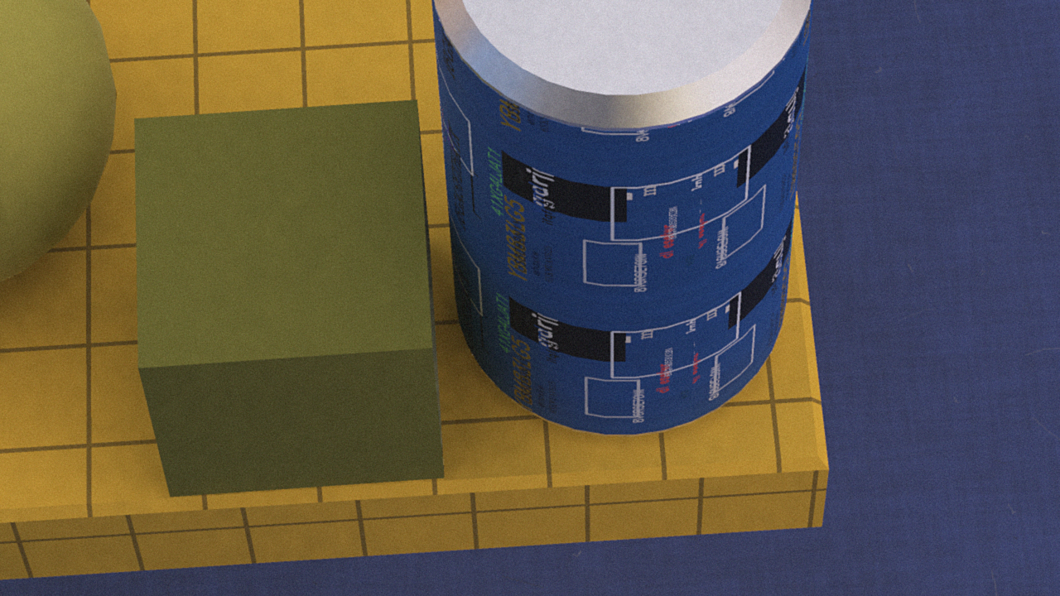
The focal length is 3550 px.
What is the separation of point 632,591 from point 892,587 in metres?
0.102

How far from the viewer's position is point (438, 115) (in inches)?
28.92

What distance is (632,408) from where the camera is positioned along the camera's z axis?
2.239 feet

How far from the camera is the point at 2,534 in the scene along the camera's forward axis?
27.48 inches

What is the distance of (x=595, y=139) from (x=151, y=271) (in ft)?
0.336

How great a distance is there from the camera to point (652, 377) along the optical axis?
67.3 cm

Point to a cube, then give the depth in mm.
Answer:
(286, 298), 653 mm

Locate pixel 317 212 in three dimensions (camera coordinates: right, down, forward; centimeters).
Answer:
(-4.0, -1.6, 66.2)

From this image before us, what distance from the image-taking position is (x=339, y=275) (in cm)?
65.5

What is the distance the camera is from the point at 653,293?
2.112ft

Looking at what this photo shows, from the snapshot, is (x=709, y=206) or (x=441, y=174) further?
(x=441, y=174)

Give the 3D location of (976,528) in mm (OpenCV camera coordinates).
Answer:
(176, 91, 1400)

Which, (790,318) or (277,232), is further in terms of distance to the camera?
(790,318)

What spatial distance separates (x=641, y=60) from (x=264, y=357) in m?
0.099

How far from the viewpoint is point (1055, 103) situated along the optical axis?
149.6 cm

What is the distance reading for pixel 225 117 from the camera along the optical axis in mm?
672

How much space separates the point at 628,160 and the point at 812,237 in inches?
34.24

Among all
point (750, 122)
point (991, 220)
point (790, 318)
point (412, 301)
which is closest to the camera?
point (750, 122)
